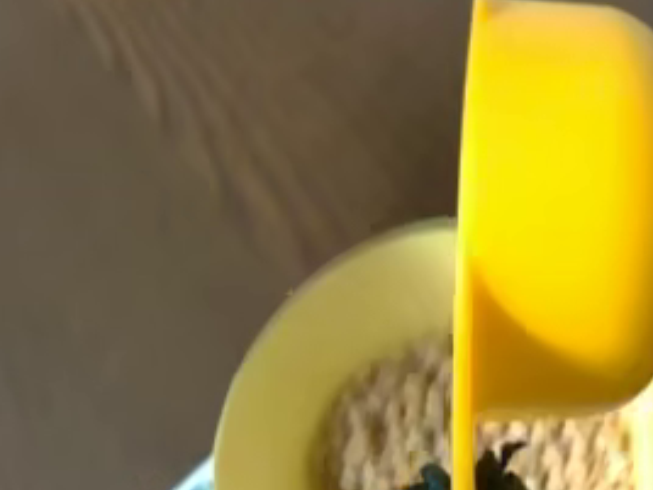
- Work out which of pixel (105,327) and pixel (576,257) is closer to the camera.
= pixel (576,257)
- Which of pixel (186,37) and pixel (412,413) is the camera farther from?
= pixel (186,37)
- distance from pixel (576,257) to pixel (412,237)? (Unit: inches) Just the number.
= 5.1
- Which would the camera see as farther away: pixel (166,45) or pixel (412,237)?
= pixel (166,45)
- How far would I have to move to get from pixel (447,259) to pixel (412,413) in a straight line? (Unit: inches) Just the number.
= 1.8
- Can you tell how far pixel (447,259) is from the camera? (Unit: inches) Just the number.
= 8.9
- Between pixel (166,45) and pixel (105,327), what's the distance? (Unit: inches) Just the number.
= 7.1
